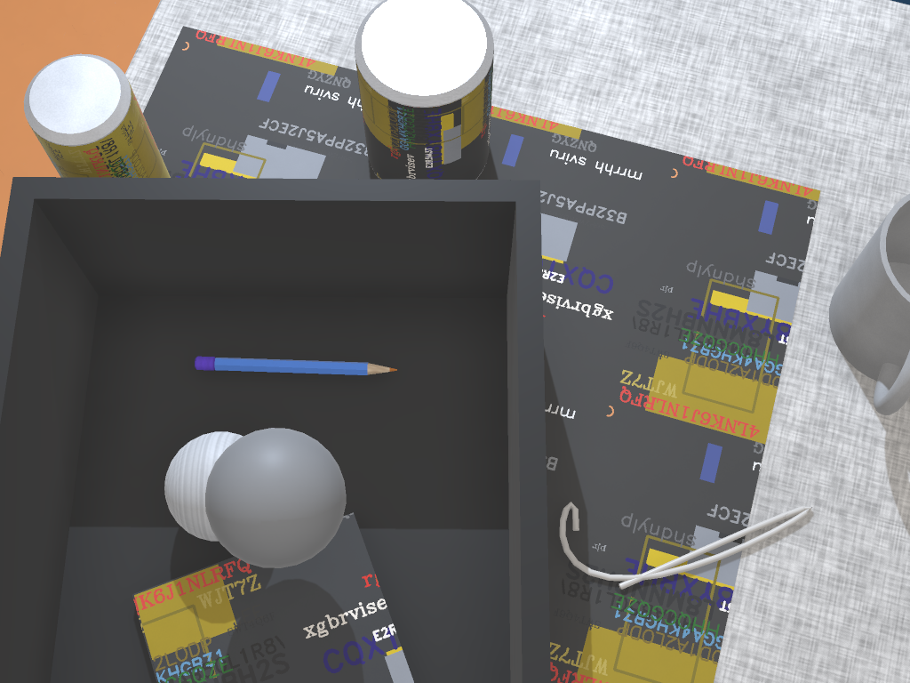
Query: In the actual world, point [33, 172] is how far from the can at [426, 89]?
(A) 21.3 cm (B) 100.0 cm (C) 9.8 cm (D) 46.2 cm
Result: (B)
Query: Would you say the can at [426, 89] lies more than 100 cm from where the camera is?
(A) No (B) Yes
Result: (A)
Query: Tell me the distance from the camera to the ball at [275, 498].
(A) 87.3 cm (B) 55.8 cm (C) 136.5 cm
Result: (B)
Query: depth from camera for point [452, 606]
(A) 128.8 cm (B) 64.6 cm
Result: (B)
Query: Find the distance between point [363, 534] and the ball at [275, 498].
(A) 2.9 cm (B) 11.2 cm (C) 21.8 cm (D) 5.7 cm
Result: (B)
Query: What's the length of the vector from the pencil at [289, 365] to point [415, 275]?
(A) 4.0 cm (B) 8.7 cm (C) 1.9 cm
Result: (B)
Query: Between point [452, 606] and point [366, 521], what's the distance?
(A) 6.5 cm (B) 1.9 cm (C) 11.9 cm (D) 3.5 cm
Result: (A)
